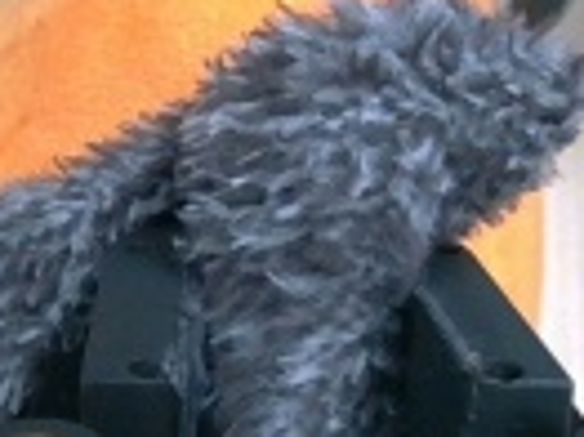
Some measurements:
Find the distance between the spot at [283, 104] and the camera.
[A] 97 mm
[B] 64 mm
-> [A] 97 mm
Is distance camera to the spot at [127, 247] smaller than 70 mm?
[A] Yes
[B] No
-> [B] No
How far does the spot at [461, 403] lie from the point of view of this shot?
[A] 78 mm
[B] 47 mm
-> [A] 78 mm
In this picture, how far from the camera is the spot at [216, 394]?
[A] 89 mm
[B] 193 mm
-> [A] 89 mm
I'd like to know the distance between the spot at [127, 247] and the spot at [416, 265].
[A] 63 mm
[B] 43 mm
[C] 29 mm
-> [C] 29 mm
